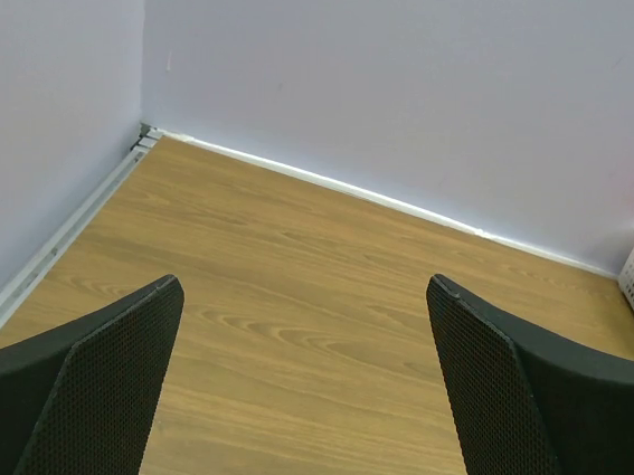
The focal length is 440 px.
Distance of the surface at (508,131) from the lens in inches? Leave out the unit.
26.3

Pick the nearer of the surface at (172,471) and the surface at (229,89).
surface at (172,471)

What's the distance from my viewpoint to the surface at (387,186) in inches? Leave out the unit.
29.8

